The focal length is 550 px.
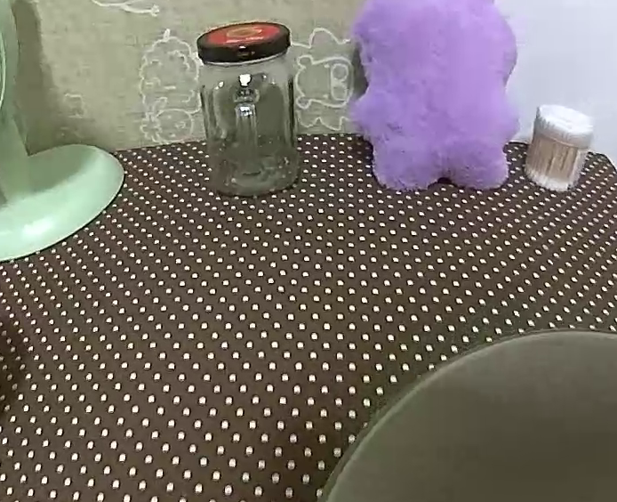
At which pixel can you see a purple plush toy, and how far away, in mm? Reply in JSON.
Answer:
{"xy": [436, 68], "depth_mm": 418}

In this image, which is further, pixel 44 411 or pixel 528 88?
pixel 528 88

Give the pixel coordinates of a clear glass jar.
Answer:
[249,112]

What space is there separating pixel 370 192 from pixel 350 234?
6.0cm

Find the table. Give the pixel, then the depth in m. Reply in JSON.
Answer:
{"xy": [249, 344], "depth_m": 0.343}

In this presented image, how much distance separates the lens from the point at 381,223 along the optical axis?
1.423ft

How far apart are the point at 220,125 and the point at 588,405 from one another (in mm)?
358

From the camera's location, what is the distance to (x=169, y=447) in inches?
11.28

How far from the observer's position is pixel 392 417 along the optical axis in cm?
10.4

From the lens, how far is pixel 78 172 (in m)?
0.495

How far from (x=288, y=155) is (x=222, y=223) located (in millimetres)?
79

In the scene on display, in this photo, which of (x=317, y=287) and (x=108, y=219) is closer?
(x=317, y=287)

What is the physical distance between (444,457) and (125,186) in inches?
18.06

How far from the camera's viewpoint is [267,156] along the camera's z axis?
17.40 inches

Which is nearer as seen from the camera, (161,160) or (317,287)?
(317,287)

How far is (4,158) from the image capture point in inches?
17.60

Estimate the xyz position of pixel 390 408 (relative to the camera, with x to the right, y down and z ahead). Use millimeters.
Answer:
(16, 31, 104)

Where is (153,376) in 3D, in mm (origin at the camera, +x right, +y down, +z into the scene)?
(-98, 75, 326)

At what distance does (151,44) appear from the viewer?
1.648 ft

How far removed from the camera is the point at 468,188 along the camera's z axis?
0.479 m
